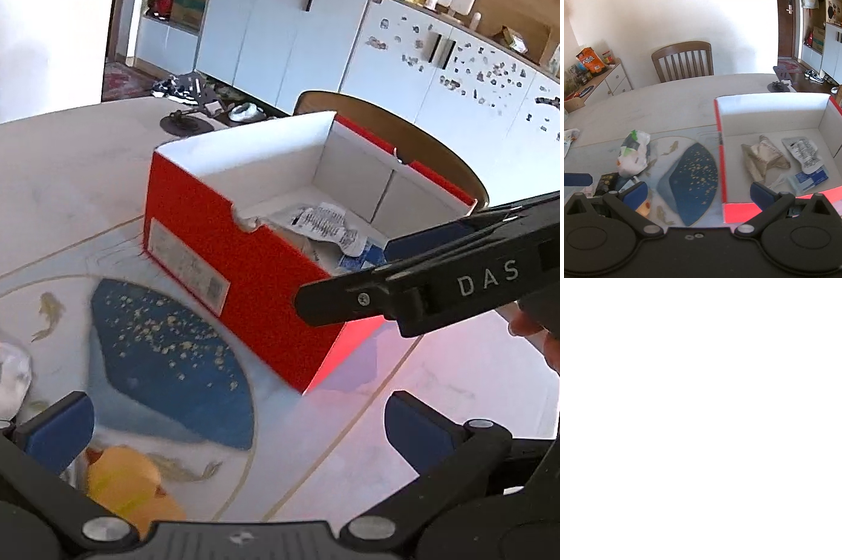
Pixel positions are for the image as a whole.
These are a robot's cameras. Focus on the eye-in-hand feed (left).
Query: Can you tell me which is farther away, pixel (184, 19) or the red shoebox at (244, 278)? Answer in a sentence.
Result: Between pixel (184, 19) and the red shoebox at (244, 278), the more distant from the lens is pixel (184, 19).
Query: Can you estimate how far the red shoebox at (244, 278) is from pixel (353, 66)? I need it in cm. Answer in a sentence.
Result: The real-world distance between pixel (353, 66) and the red shoebox at (244, 278) is approximately 200.2 cm.
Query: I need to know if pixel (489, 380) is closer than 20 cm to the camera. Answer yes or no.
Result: no
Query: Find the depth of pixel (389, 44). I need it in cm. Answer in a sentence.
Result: The estimated depth of pixel (389, 44) from the camera is 183.8 cm.
